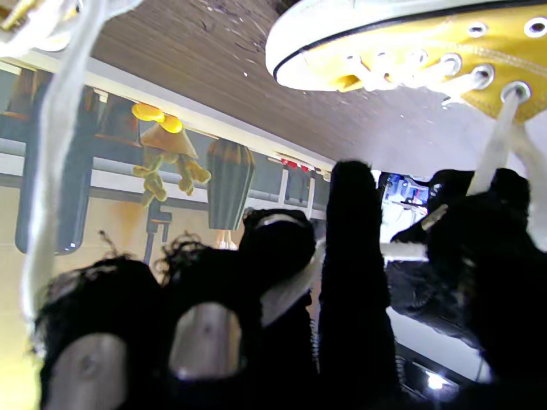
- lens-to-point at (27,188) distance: 37.6 cm
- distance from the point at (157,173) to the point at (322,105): 30.6 cm
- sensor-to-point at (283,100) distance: 34.5 cm
